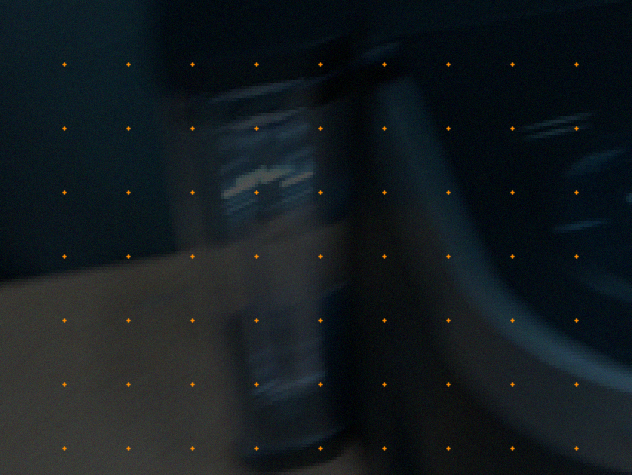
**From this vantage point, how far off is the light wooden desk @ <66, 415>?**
Somewhere near 523 millimetres.

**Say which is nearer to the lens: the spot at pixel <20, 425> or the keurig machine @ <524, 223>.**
The keurig machine @ <524, 223> is closest.

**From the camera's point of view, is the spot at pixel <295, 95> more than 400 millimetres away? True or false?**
False

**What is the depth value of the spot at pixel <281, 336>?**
The spot at pixel <281, 336> sits about 321 millimetres away.

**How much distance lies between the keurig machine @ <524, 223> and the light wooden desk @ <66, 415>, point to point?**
~420 millimetres

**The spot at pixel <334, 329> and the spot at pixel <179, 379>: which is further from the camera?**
The spot at pixel <179, 379> sits farther back.

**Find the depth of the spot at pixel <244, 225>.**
Roughly 297 millimetres from the viewpoint.

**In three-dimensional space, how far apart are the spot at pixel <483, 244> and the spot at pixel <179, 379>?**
About 386 millimetres.

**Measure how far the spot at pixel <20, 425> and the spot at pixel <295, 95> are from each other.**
361 millimetres or so.

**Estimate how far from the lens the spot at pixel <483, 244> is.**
Roughly 193 millimetres from the viewpoint.

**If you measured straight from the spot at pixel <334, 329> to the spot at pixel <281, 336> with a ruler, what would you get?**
It's about 76 millimetres.

